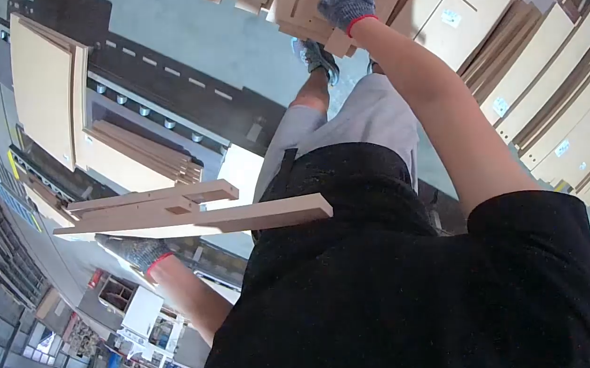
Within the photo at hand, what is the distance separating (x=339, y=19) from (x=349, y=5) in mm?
37

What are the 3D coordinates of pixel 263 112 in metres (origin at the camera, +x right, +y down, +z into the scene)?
(-0.171, -0.376, 1.502)

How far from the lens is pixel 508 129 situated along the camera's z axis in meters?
0.673

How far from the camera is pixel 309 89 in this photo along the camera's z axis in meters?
1.060

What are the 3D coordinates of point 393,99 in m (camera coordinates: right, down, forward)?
(0.207, -0.177, 0.570)

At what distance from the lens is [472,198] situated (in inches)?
9.32

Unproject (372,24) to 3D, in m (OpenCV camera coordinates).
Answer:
(0.131, -0.273, 0.431)

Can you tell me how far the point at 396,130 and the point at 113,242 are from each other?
0.579 meters

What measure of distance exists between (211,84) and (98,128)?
2.294 feet

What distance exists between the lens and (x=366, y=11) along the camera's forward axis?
470 millimetres

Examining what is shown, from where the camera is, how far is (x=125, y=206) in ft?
1.478

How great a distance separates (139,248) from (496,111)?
0.939 m

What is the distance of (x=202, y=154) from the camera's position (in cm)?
137.7

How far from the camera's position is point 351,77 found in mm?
1367

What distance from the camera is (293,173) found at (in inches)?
19.65

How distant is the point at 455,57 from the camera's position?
2.382ft
